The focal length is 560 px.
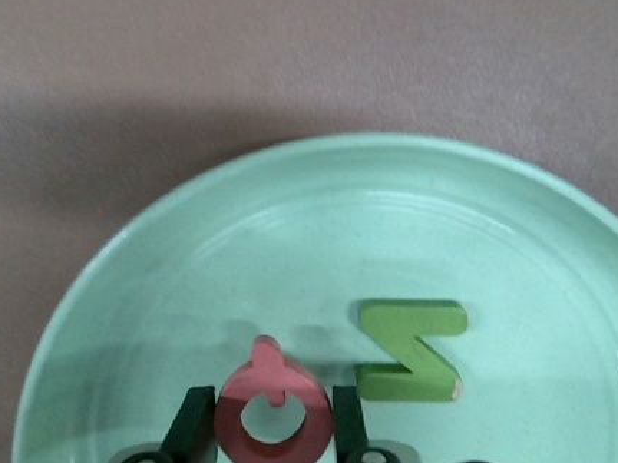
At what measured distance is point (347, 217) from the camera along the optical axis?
0.16 metres

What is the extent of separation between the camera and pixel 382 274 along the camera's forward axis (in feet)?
0.55

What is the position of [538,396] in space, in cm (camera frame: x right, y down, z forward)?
(7.1, 5.1, 17.2)

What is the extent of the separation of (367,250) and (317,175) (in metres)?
0.03

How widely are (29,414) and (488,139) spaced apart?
0.15 meters

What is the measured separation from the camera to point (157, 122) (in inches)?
6.48

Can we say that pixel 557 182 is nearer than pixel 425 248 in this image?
Yes

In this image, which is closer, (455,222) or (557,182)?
(557,182)

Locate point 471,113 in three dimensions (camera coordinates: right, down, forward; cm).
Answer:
(4.8, -3.5, 16.3)

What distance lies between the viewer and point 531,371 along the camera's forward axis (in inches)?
6.71

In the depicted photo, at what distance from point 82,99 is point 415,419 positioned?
0.461ft

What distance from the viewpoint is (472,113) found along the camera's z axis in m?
0.16

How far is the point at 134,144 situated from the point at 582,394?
0.16 metres

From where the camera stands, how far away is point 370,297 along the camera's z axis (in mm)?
168

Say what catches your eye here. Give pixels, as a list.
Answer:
- pink letter (273, 413)

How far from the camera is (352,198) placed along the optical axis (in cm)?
16.0

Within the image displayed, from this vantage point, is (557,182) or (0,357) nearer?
(557,182)

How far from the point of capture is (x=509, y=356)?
0.557ft
